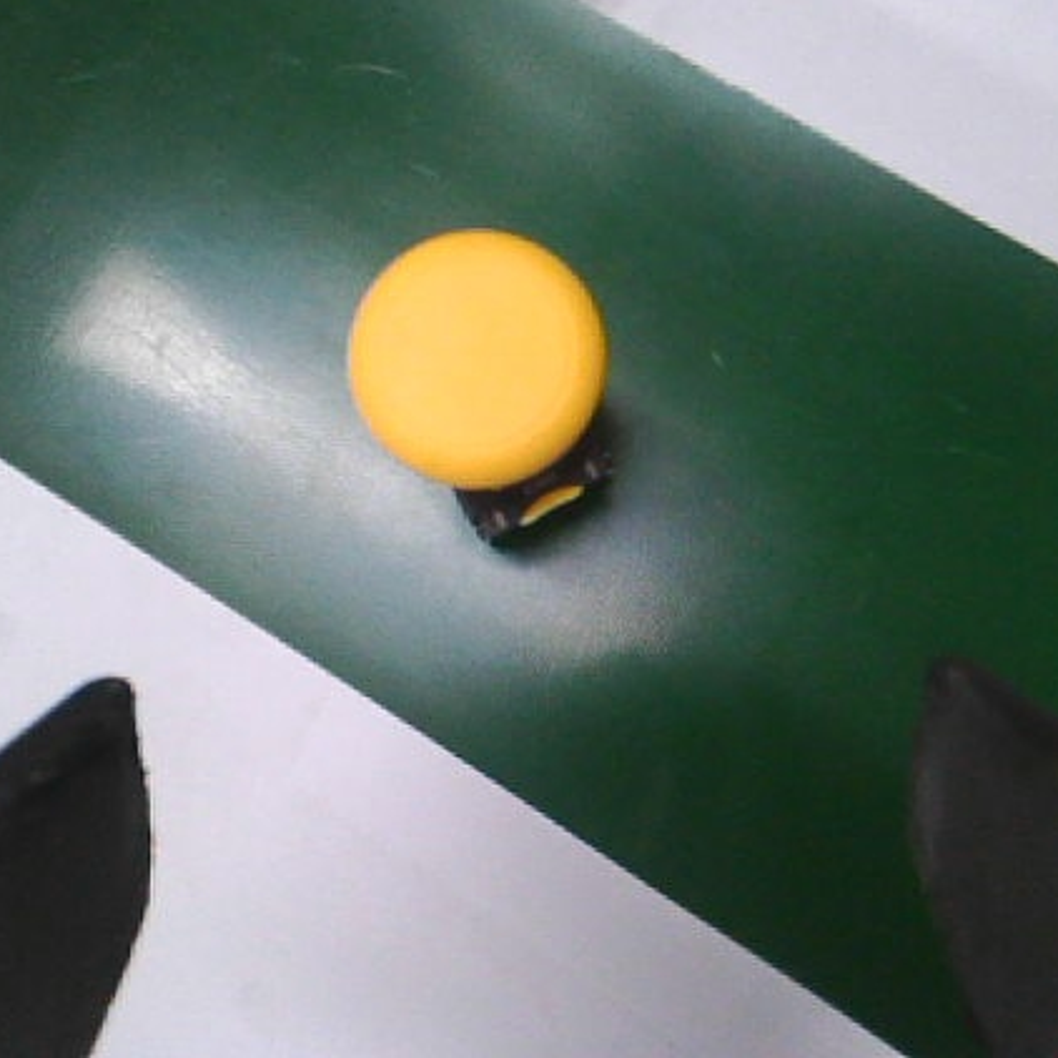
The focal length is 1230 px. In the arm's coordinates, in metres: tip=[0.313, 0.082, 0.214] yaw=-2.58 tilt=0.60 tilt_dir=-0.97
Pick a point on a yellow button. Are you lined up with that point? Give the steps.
Yellow button: pixel (477, 354)
Spot straight below the gripper: (569, 750)
Offset right in the picture ≈ -0.011 m
Offset up in the picture ≈ 0.055 m
Picture right, in the arm's axes = (cos(yaw), sin(yaw)) = (cos(-2.58), sin(-2.58)) = (-0.846, -0.533)
Picture up, in the arm's axes = (-sin(yaw), cos(yaw)) = (0.533, -0.846)
Move = offset right × picture right + offset up × picture up = -0.011 × (-0.846, -0.533) + 0.055 × (0.533, -0.846) = (0.039, -0.041) m
Goal = tip + move = (0.313, 0.082) + (0.039, -0.041) = (0.352, 0.041) m
Distance to move = √(0.039² + (-0.041)²) = 0.057 m
Lined up (within 0.02 m)? 0.057 ≥ 0.02, so no
